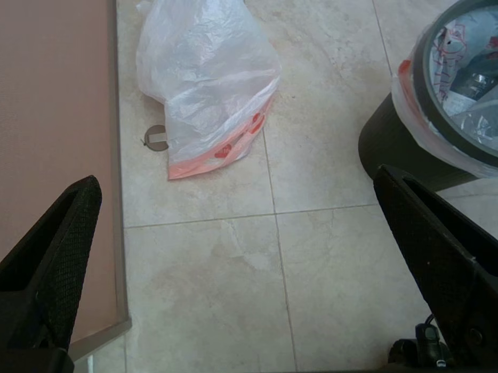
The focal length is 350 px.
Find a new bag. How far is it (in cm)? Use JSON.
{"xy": [204, 80], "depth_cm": 62.8}
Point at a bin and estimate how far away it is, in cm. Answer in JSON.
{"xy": [388, 149], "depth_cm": 59.7}
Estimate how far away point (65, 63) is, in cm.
50.4
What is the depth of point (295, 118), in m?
0.744
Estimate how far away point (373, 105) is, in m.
0.758
